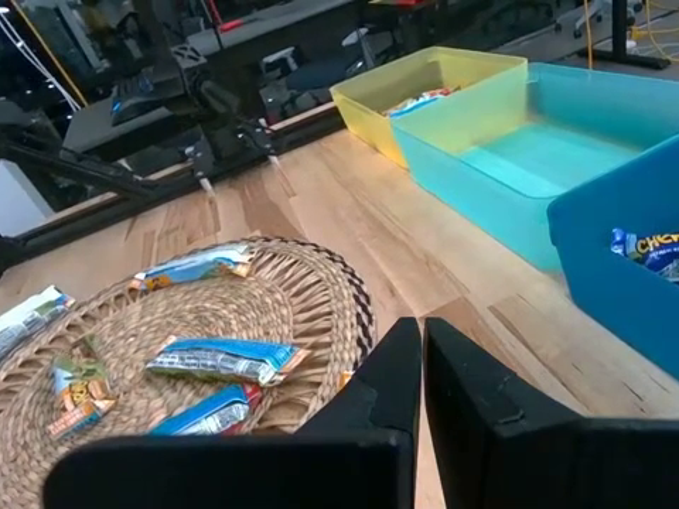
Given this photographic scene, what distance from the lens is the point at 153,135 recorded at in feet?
3.256

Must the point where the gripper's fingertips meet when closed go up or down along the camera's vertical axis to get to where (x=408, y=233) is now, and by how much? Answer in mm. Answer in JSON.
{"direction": "up", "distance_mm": 36}

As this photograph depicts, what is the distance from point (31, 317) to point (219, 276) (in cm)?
21.0

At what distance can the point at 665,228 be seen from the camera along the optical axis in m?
0.309

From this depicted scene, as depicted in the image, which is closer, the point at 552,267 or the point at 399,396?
the point at 399,396

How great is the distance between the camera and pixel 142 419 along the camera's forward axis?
0.341m

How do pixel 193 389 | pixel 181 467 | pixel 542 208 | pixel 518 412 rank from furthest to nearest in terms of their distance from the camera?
pixel 193 389 > pixel 542 208 > pixel 518 412 > pixel 181 467

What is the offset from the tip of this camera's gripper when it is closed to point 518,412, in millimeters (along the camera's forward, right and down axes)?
(-46, 3, 4)

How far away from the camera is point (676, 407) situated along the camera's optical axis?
216 millimetres

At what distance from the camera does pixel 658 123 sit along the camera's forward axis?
371 millimetres

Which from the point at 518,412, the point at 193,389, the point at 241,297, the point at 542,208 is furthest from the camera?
the point at 241,297

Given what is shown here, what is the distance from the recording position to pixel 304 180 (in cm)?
62.4

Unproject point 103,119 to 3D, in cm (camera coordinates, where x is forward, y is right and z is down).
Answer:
(110.1, -52.7, -30.5)

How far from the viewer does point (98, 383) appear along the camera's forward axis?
384 millimetres

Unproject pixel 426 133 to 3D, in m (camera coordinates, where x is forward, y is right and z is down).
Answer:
(0.497, 0.094, -0.130)

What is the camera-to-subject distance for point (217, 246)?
49.2 centimetres

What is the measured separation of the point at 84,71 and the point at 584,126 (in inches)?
119.48

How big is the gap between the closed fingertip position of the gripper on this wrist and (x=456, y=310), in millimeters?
229

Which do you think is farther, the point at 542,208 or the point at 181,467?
the point at 542,208

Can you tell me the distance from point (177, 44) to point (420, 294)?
0.520 m

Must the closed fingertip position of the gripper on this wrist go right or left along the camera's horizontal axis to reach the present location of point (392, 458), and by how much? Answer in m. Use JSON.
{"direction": "left", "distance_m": 0.017}

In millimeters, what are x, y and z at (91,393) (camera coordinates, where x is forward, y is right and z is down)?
(374, -187, 106)

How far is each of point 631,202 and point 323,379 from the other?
0.773 ft

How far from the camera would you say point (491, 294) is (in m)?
0.328

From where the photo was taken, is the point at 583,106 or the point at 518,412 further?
the point at 583,106

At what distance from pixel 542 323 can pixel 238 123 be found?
0.565 meters

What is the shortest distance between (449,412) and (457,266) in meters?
0.299
